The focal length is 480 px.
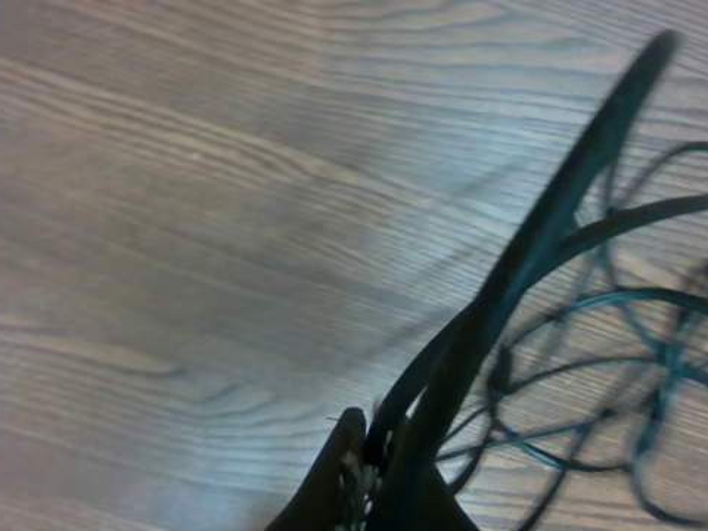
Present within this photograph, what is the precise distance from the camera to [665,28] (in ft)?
0.960

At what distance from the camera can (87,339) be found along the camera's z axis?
33.7cm

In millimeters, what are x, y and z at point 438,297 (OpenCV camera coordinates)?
(57, 21, 320)

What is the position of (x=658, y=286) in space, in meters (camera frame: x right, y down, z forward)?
(0.207, 0.015, 0.312)

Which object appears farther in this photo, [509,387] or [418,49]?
[509,387]

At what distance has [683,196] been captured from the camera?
0.997ft

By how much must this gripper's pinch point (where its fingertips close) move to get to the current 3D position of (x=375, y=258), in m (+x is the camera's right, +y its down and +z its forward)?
(0.010, -0.038, 0.224)

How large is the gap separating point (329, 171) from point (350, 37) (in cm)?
8.5

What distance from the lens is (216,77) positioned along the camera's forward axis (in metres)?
0.311

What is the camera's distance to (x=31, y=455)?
13.74 inches

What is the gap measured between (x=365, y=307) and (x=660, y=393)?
215 millimetres

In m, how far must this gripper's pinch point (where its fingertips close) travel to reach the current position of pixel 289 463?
0.272

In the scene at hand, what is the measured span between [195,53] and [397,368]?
24.4 cm

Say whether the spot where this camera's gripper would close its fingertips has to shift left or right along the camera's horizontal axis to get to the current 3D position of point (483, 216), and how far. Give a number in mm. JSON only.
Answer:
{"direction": "right", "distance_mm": 81}

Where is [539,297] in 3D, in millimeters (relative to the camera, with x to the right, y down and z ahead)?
(125, 21, 317)

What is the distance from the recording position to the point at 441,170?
0.310 meters

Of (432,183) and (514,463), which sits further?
(514,463)

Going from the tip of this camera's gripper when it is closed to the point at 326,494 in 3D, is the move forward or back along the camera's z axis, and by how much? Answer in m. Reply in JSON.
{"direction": "back", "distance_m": 0.033}

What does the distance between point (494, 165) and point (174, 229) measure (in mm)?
215

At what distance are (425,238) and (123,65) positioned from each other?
8.79 inches

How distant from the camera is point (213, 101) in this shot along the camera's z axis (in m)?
0.313

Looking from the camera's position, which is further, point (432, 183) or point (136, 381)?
point (136, 381)

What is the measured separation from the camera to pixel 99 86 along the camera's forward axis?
1.035ft

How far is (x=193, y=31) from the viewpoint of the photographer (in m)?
0.308

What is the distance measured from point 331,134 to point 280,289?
10.7 cm
